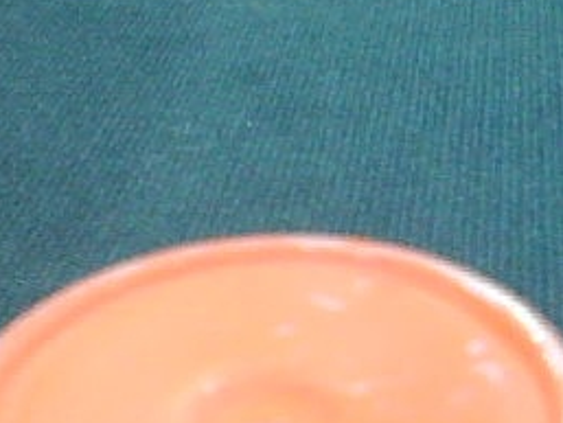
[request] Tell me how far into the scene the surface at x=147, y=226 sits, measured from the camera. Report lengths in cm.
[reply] about 23.1 centimeters
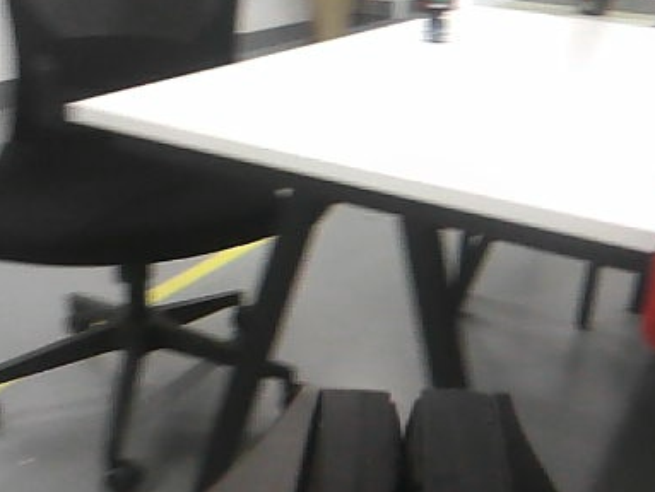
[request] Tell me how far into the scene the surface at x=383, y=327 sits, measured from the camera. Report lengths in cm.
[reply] about 207.0 centimeters
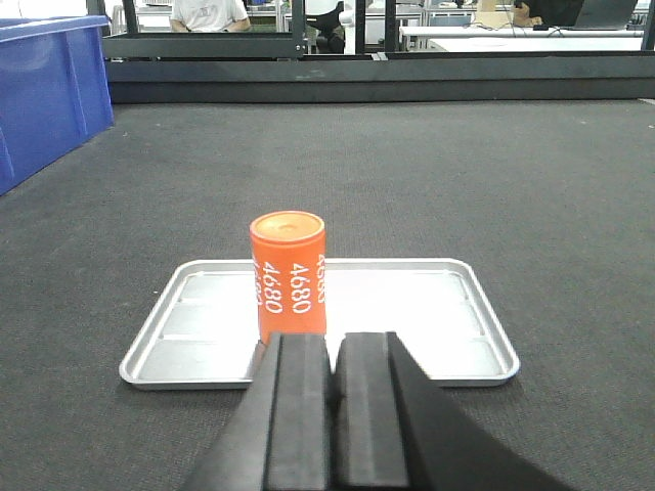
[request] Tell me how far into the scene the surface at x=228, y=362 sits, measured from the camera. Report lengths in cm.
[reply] about 31.4 centimeters
